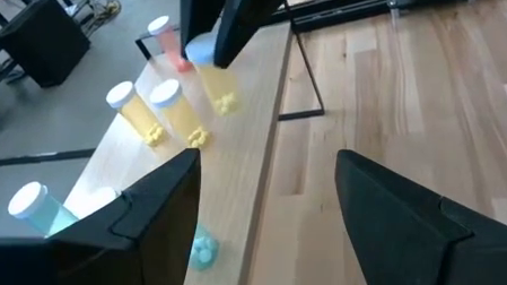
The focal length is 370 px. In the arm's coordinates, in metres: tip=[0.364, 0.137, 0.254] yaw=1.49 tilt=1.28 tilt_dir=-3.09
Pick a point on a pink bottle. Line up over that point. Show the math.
Pink bottle: at (160, 28)
Where the gripper would land: below the picture
Gap right in the picture ≈ -0.128 m
Gap up in the picture ≈ 0.284 m
Picture right, in the arm's axes = (cos(yaw), sin(yaw)) = (cos(1.49), sin(1.49)) = (0.081, 0.997)
Picture up, in the arm's axes = (-sin(yaw), cos(yaw)) = (-0.997, 0.081)
Move = gap right × picture right + gap up × picture up = -0.128 × (0.081, 0.997) + 0.284 × (-0.997, 0.081) = (-0.294, -0.105) m
Target = tip + move = (0.364, 0.137) + (-0.294, -0.105) = (0.070, 0.032) m
Length of the move = √((-0.294)² + (-0.105)²) = 0.312 m
Lined up to begin with (within 0.02 m)? 0.312 ≥ 0.02, so no
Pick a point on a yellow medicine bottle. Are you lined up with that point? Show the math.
Yellow medicine bottle: at (124, 100)
Where the gripper would land: below the picture
Gap right in the picture ≈ -0.144 m
Gap up in the picture ≈ 0.173 m
Picture right, in the arm's axes = (cos(yaw), sin(yaw)) = (cos(1.49), sin(1.49)) = (0.081, 0.997)
Picture up, in the arm's axes = (-sin(yaw), cos(yaw)) = (-0.997, 0.081)
Move = gap right × picture right + gap up × picture up = -0.144 × (0.081, 0.997) + 0.173 × (-0.997, 0.081) = (-0.184, -0.130) m
Target = tip + move = (0.364, 0.137) + (-0.184, -0.130) = (0.180, 0.007) m
Length of the move = √((-0.184)² + (-0.130)²) = 0.225 m
Lined up (within 0.02 m)? 0.225 ≥ 0.02, so no
